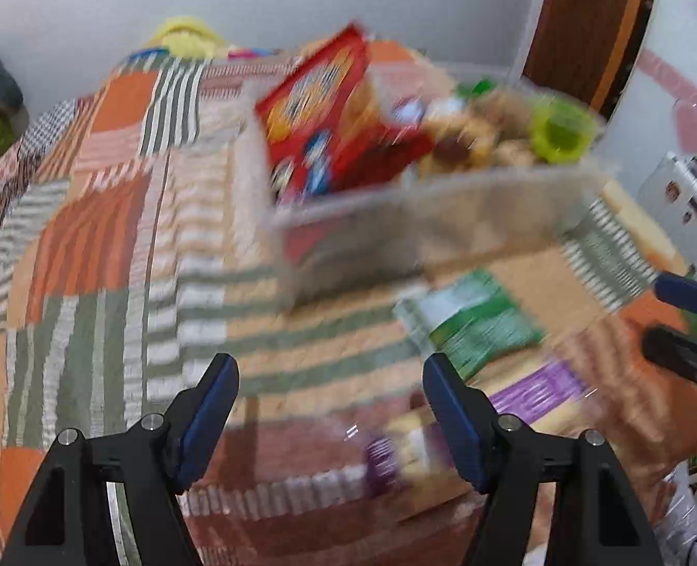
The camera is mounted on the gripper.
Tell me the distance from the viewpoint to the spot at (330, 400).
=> Estimated at 14.7 cm.
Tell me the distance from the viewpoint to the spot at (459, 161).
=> Estimated at 17.3 cm.
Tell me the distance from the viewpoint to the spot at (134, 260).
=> Estimated at 21.0 cm.
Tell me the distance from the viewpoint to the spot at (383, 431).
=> Estimated at 12.7 cm.
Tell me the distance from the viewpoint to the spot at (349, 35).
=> Estimated at 14.8 cm.
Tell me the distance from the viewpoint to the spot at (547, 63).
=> Estimated at 138.3 cm.
